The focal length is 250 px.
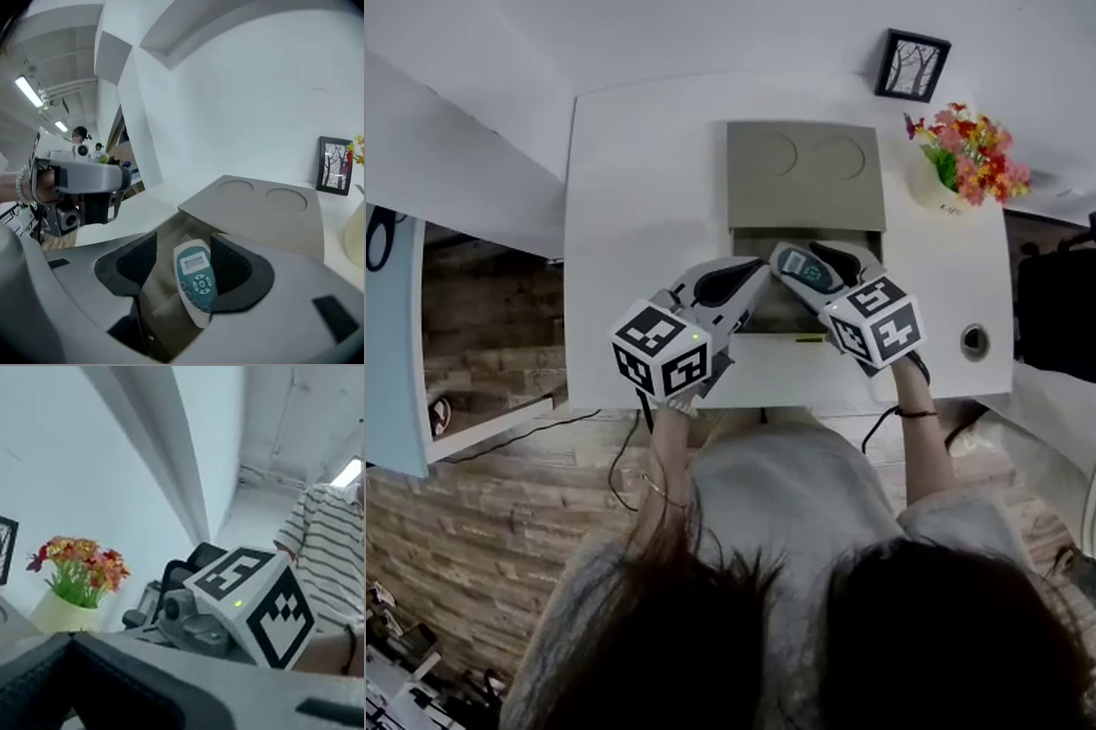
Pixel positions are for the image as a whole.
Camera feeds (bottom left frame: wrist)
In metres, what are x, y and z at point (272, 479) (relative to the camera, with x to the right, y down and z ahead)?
(1.613, -1.133, 4.606)

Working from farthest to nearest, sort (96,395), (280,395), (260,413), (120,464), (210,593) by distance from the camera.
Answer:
1. (260,413)
2. (280,395)
3. (120,464)
4. (96,395)
5. (210,593)

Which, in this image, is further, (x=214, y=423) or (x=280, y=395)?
(x=280, y=395)

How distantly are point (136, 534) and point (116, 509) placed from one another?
13.38 inches

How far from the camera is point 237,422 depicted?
2.501 meters

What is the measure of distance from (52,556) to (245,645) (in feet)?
1.085

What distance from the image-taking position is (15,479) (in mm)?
456

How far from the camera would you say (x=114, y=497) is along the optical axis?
37.59 inches

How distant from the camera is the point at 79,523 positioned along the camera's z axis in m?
0.776

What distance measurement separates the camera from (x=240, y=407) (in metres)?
2.479

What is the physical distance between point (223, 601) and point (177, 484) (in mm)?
1622

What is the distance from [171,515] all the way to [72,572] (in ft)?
5.076

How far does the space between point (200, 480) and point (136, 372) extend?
89.9 cm

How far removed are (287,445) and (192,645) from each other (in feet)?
13.625

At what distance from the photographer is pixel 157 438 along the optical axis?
45.88 inches

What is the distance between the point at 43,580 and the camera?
0.655 metres

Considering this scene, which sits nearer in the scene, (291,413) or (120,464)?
(120,464)

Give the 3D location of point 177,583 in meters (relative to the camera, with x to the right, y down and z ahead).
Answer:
(-0.024, 0.191, 1.447)

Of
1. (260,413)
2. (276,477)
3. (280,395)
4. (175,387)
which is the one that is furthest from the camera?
(276,477)

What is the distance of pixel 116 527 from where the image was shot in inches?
42.07

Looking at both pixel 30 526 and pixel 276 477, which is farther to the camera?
pixel 276 477

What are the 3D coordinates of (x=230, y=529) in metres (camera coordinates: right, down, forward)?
(0.903, -0.331, 5.031)

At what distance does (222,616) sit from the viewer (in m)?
0.168
